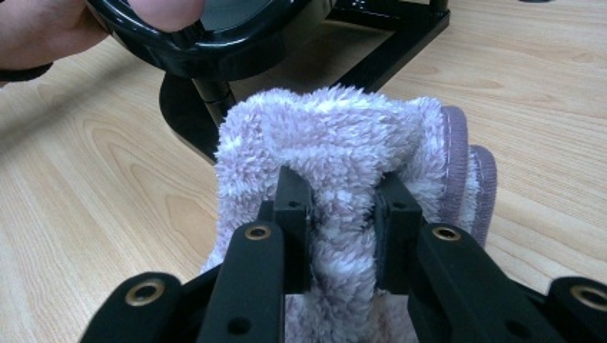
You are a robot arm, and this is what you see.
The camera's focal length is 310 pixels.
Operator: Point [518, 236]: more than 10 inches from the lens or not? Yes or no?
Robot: no
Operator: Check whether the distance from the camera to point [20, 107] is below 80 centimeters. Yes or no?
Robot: yes
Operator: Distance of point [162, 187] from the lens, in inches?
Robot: 9.4 inches
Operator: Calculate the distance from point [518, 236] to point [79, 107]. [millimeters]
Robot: 423 millimeters
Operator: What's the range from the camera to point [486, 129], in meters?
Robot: 0.215 meters
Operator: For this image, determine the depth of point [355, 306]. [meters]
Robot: 0.085 meters
